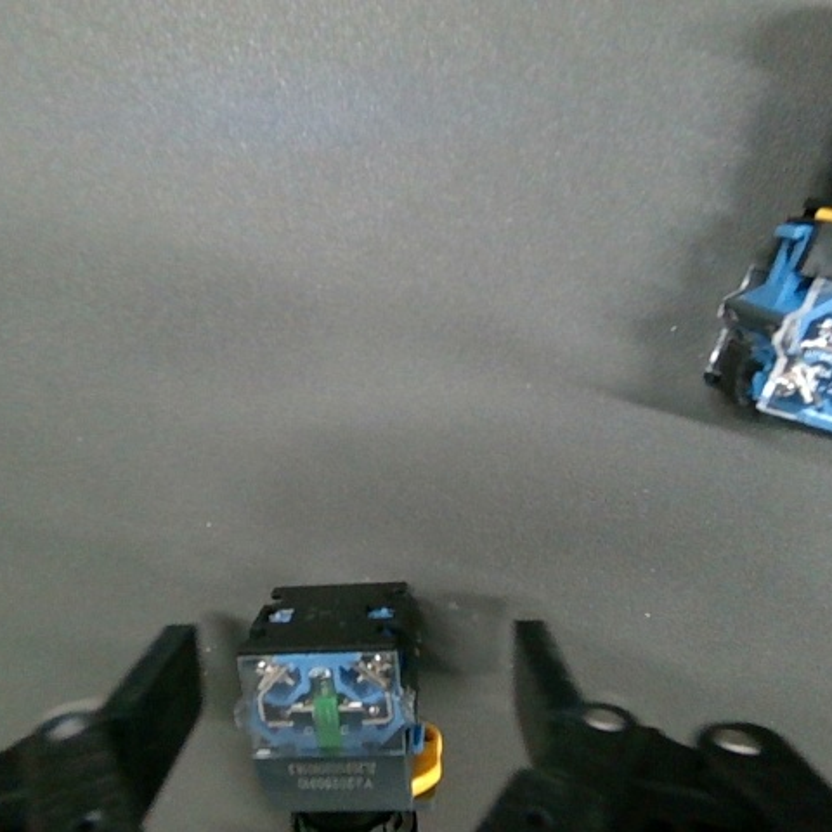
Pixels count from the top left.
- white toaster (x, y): not in frame
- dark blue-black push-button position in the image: (328, 702)
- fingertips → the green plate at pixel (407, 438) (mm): not in this picture
